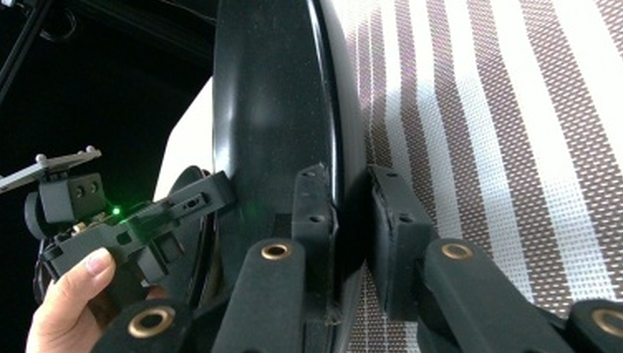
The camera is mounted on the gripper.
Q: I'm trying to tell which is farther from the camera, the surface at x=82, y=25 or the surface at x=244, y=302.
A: It would be the surface at x=82, y=25.
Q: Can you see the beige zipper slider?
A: No
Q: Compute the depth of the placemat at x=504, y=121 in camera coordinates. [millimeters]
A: Looks like 146 millimetres.
